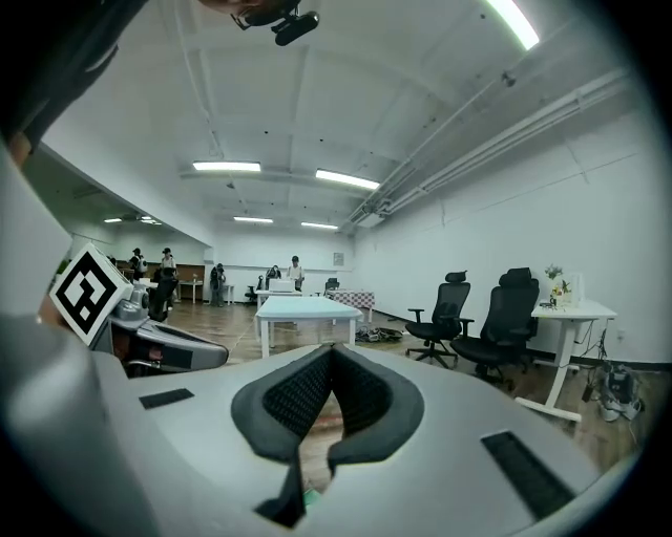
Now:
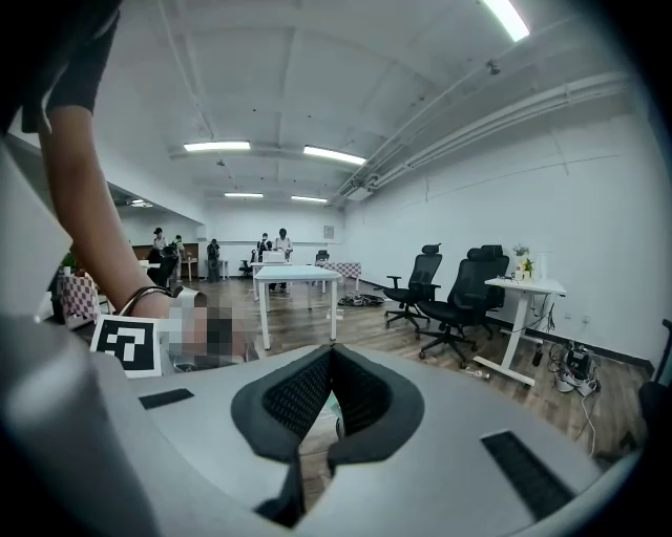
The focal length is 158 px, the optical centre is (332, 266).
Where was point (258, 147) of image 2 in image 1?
[269, 171]
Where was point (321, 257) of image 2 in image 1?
[331, 285]
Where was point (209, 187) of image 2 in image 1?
[218, 210]
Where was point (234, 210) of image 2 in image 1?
[243, 234]
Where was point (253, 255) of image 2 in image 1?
[260, 281]
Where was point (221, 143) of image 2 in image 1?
[231, 163]
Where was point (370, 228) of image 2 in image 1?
[382, 255]
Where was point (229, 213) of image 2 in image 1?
[238, 237]
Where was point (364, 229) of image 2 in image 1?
[376, 256]
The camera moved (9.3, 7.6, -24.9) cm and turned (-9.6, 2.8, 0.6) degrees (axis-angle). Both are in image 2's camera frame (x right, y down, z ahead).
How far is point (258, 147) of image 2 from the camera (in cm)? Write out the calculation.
Match in image 1: (269, 171)
Lens distortion: too large to triangulate
Estimated depth ≈ 301.1 cm
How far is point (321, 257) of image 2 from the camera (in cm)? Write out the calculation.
Match in image 1: (331, 285)
Lens distortion: small
With the camera's turn undone = (331, 285) rotated by (9.6, -2.8, -0.6) degrees = (323, 258)
Parallax in x = 323 − 321 = 2 px, too small to triangulate
Estimated depth ≈ 517.7 cm
